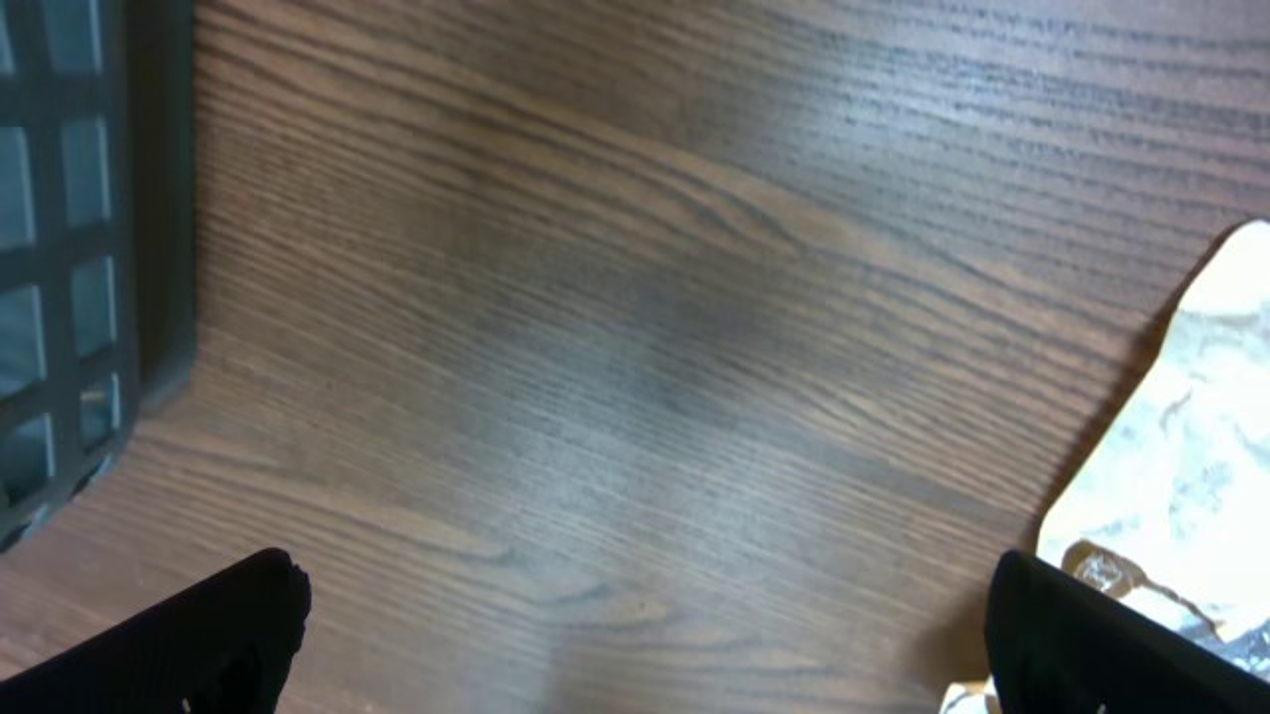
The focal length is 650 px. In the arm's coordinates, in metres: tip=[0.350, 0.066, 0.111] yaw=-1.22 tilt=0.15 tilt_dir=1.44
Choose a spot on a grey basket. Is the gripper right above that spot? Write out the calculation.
Grey basket: at (82, 237)
Going straight down, the gripper lands at: (686, 326)
Error right in the image ≈ -0.148 m
Error up in the image ≈ 0.034 m
Image right, in the arm's axes = (cos(yaw), sin(yaw)) = (cos(-1.22), sin(-1.22)) = (0.344, -0.939)
Image up, in the arm's axes = (-sin(yaw), cos(yaw)) = (0.939, 0.344)
Move = error right × image right + error up × image up = -0.148 × (0.344, -0.939) + 0.034 × (0.939, 0.344) = (-0.019, 0.151) m
Target = tip + move = (0.350, 0.066) + (-0.019, 0.151) = (0.331, 0.217) m
Length of the move = √((-0.019)² + 0.151²) = 0.152 m
Lined up (within 0.02 m)? 0.152 ≥ 0.02, so no
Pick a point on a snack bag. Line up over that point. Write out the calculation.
Snack bag: at (1191, 457)
Going straight down, the gripper lands at: (686, 326)
Error right in the image ≈ 0.147 m
Error up in the image ≈ -0.026 m
Image right, in the arm's axes = (cos(yaw), sin(yaw)) = (cos(-1.22), sin(-1.22)) = (0.344, -0.939)
Image up, in the arm's axes = (-sin(yaw), cos(yaw)) = (0.939, 0.344)
Move = error right × image right + error up × image up = 0.147 × (0.344, -0.939) + (-0.026) × (0.939, 0.344) = (0.026, -0.147) m
Target = tip + move = (0.350, 0.066) + (0.026, -0.147) = (0.376, -0.081) m
Length of the move = √(0.026² + (-0.147)²) = 0.149 m
Lined up already (within 0.02 m)? 0.149 ≥ 0.02, so no
